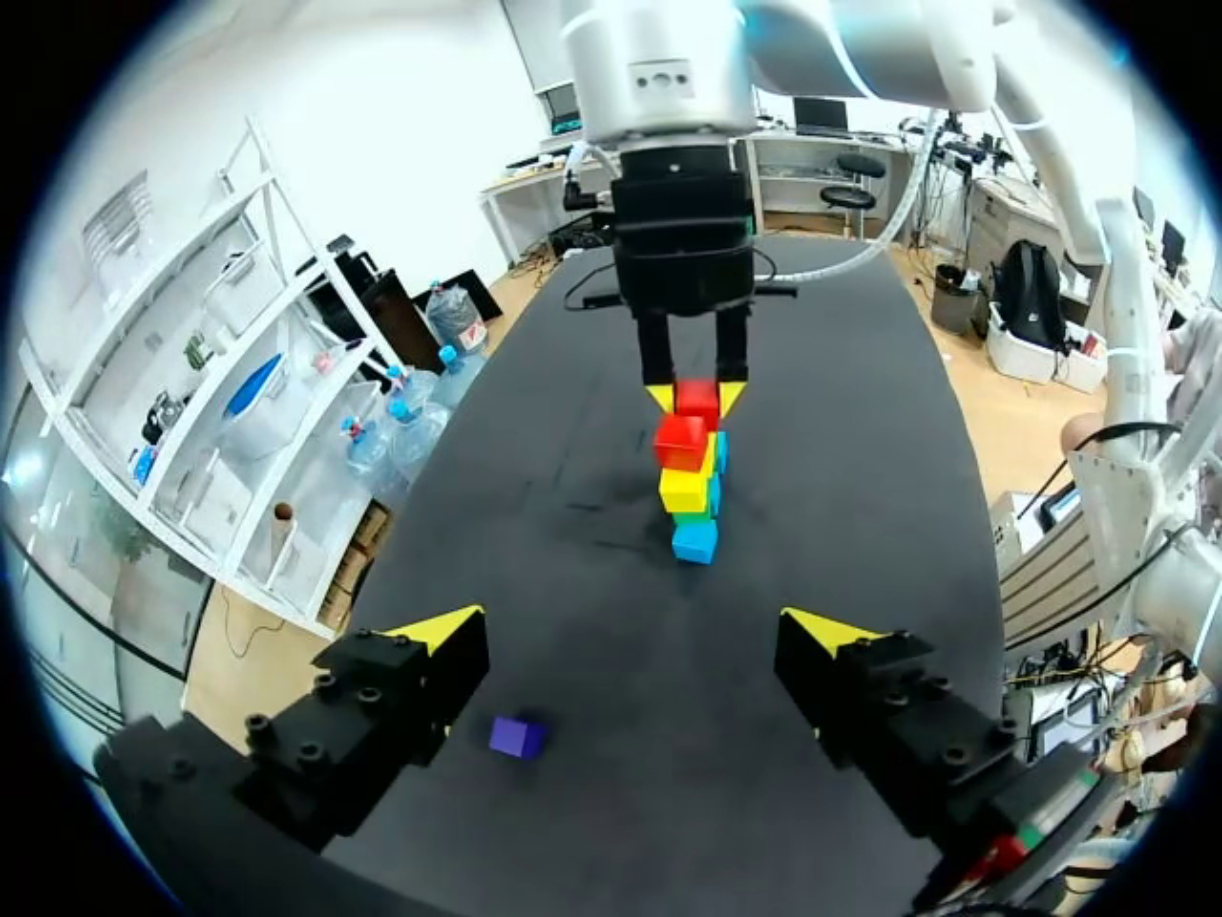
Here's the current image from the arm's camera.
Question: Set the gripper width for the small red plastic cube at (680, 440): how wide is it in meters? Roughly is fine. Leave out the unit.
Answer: 0.03

